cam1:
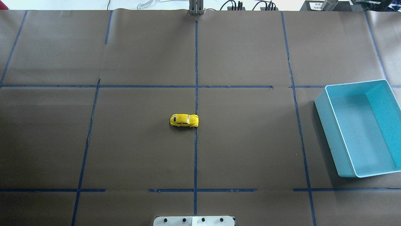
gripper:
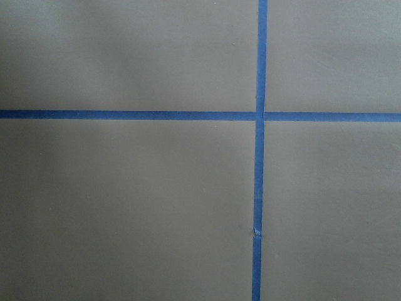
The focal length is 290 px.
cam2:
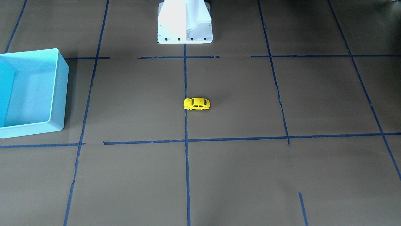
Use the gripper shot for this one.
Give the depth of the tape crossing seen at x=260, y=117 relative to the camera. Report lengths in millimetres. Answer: 326
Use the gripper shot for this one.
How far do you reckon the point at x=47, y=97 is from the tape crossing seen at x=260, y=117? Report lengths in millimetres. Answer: 241
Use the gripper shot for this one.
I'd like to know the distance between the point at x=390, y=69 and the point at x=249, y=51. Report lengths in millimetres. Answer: 156
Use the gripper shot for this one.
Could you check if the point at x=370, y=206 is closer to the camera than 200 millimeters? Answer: no
